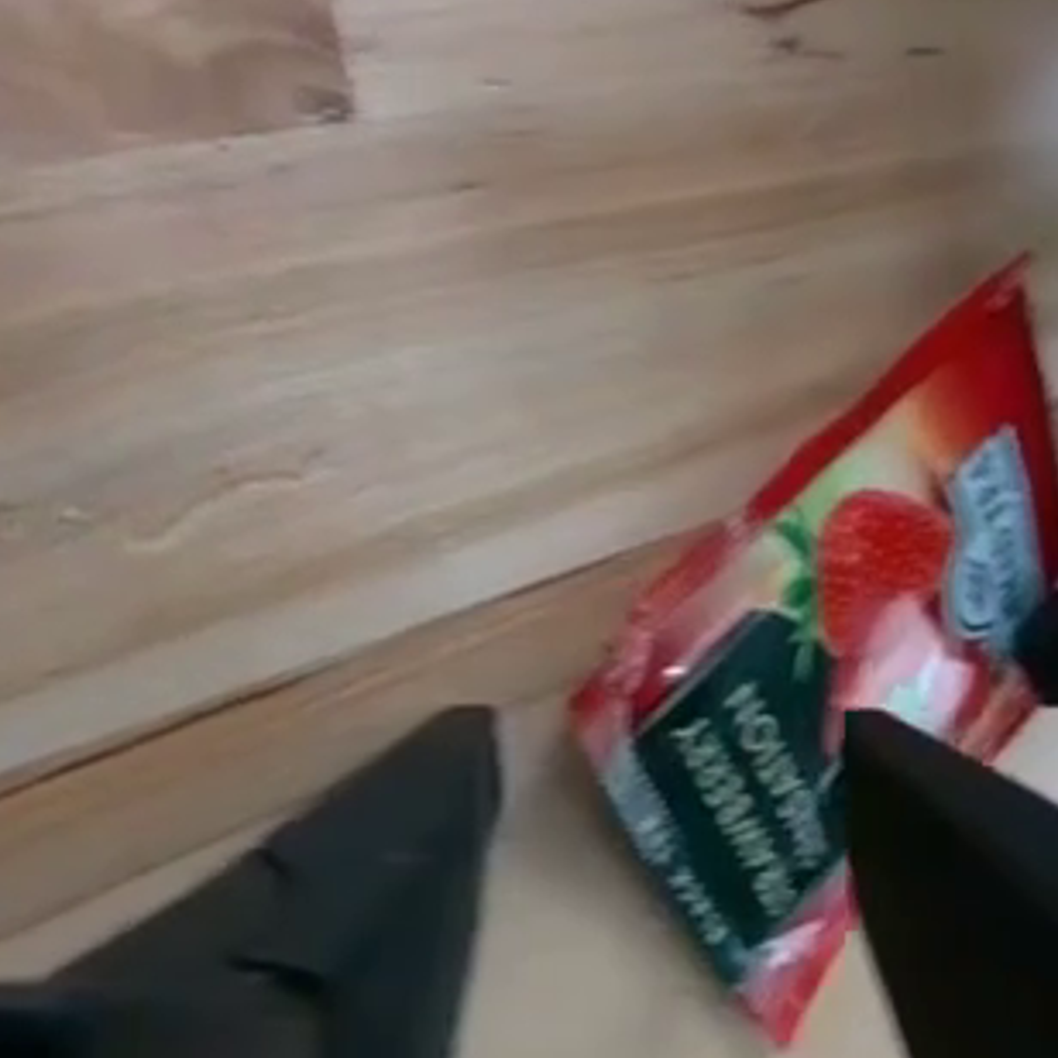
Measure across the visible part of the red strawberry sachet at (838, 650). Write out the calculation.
Real size: about 7.4 cm
Opposite edges: (665, 887), (1039, 378)
Size in pixels = sqrt((1039 - 665)^2 + (887 - 378)^2) = 632 px
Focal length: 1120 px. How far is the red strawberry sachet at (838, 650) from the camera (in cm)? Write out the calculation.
Distance from the camera = focal length * real size / size in pixels = 1120 * 7.4 / 632 = 13.1 cm
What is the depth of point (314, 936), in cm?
6.1
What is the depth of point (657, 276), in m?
0.101
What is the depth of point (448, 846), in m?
0.082
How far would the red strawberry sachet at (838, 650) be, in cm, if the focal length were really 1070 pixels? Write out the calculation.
Distance from the camera = focal length * real size / size in pixels = 1070 * 7.4 / 632 = 12.5 cm
